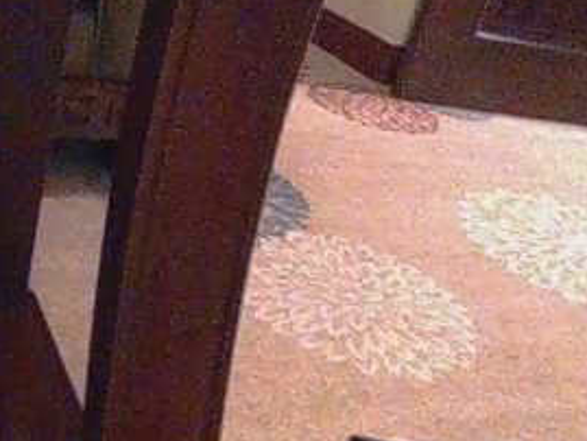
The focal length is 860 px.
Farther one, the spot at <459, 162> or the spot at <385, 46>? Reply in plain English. The spot at <385, 46>, by depth.
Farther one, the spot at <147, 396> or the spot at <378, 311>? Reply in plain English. The spot at <378, 311>, by depth.
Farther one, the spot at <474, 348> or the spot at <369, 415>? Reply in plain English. The spot at <474, 348>, by depth.
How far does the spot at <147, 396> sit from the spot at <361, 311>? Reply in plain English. My estimate is 72.3 cm.
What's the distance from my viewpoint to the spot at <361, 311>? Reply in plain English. 112.3 cm.
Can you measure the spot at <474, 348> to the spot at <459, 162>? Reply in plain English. I'd say 69.5 cm.
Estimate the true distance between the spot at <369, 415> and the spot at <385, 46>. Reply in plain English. approx 135.5 cm
